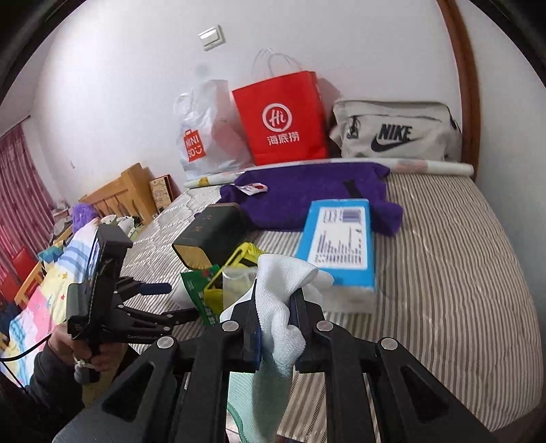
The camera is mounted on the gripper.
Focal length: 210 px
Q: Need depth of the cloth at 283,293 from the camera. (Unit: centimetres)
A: roughly 9.9cm
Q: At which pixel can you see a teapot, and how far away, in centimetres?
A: This image doesn't seem to have a teapot in it.
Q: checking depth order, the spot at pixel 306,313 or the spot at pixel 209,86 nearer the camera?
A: the spot at pixel 306,313
